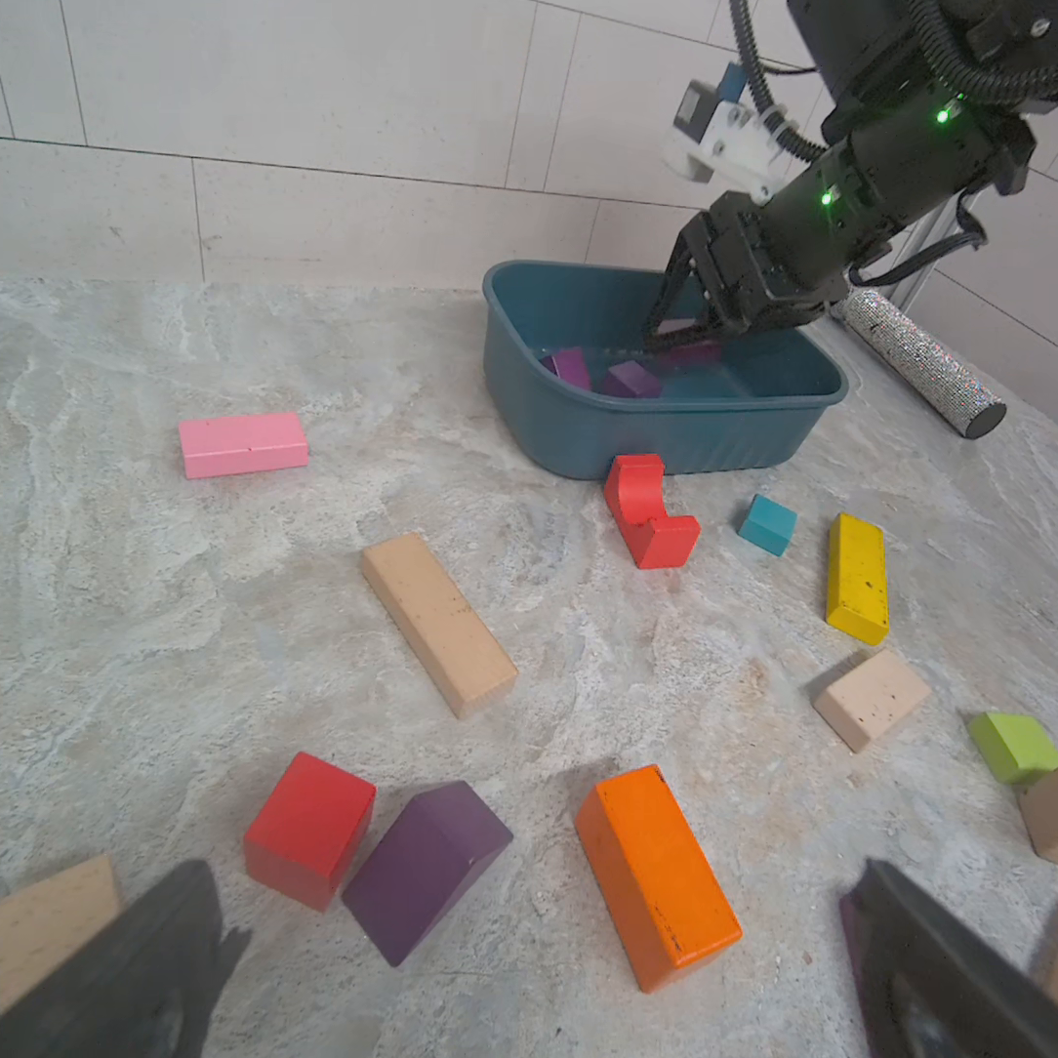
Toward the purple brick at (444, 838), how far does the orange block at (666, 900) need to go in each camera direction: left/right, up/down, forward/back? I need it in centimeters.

left 7.3 centimetres, up 2.2 centimetres and back 0.5 centimetres

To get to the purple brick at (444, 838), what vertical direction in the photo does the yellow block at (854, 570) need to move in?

down

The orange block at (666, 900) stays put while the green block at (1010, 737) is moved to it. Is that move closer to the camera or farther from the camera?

closer

